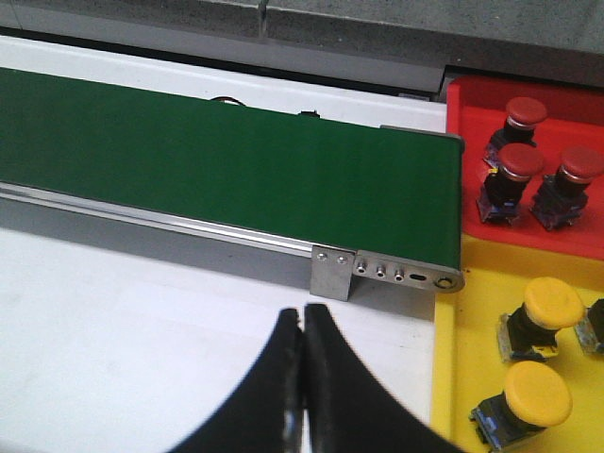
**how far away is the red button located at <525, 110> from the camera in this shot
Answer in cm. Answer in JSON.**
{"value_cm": 44.6}

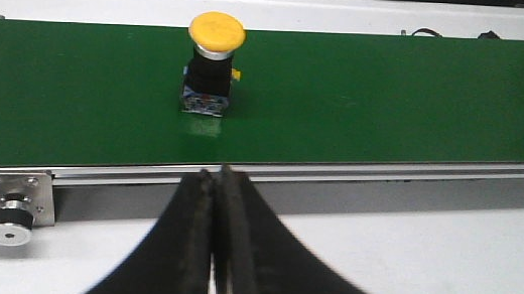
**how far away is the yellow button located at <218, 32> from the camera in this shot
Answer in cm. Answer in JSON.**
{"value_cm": 32.2}

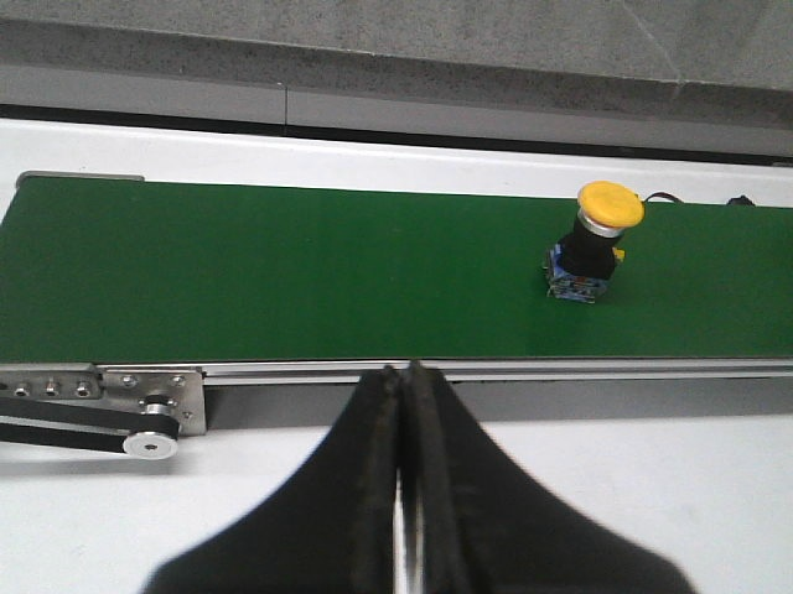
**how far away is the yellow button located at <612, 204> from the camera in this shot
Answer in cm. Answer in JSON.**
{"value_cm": 34.8}

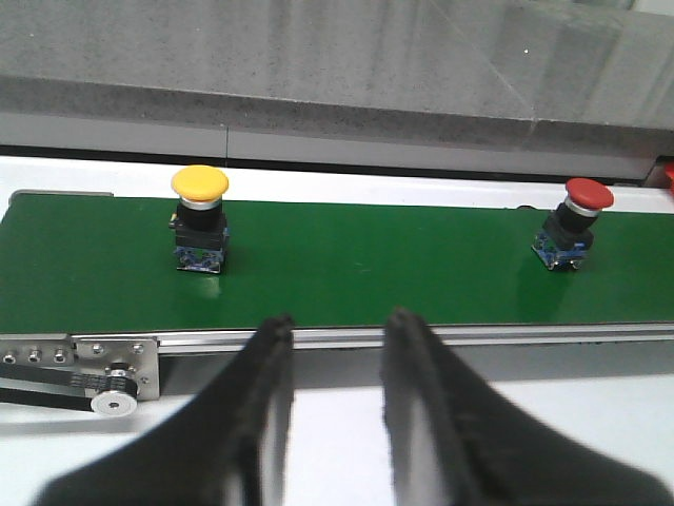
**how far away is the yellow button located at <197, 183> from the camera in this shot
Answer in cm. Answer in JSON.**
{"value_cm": 35.6}

